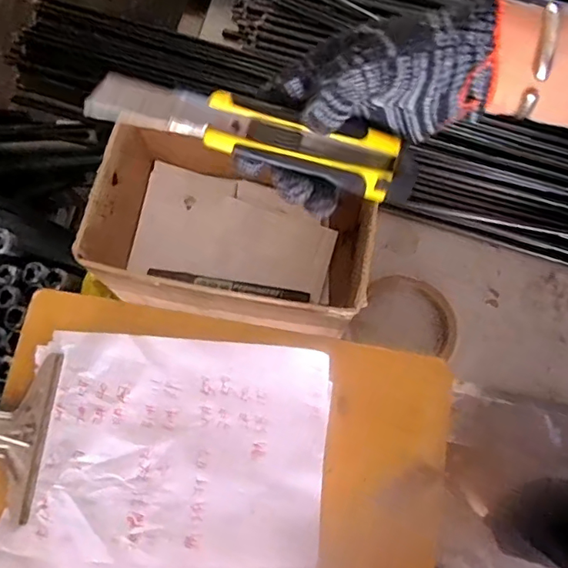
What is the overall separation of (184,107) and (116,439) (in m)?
0.20

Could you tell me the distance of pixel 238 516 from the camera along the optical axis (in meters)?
0.32

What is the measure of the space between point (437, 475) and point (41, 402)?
0.26 metres

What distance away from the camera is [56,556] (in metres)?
0.31

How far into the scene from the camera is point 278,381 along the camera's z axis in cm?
34.4

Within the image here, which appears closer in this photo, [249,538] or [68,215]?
[249,538]

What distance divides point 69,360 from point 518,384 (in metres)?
0.35

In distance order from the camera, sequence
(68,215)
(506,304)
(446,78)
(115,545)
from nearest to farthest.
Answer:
(446,78)
(115,545)
(506,304)
(68,215)

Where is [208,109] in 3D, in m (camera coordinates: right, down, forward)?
(-0.042, -0.096, 0.287)

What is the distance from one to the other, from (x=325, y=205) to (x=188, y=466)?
0.610 feet

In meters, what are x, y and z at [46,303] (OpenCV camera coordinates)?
(-0.158, 0.013, 0.344)

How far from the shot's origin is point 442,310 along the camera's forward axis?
0.46 meters

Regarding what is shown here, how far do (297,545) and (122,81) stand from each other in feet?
0.94

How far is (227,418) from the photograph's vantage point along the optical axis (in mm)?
338

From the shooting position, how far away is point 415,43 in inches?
10.54

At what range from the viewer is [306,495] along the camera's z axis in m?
0.33

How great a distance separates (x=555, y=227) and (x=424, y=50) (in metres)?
0.27

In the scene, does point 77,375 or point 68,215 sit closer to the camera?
point 77,375

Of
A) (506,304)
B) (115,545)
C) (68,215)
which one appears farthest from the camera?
(68,215)

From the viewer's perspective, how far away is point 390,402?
35.4cm

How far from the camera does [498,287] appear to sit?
46.8 cm

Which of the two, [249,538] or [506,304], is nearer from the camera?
[249,538]

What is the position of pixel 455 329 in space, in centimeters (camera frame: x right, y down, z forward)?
(15.0, 3.9, 45.4)
